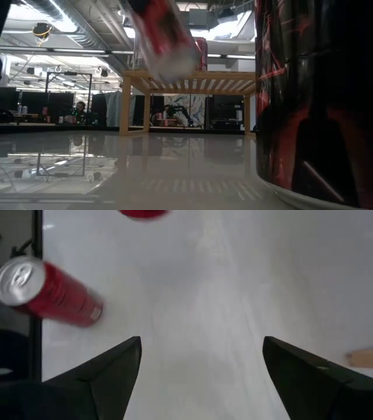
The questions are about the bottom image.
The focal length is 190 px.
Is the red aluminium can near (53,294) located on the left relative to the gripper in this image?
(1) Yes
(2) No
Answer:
(1) Yes
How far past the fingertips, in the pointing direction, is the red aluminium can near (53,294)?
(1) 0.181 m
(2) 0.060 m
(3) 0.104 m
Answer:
(3) 0.104 m
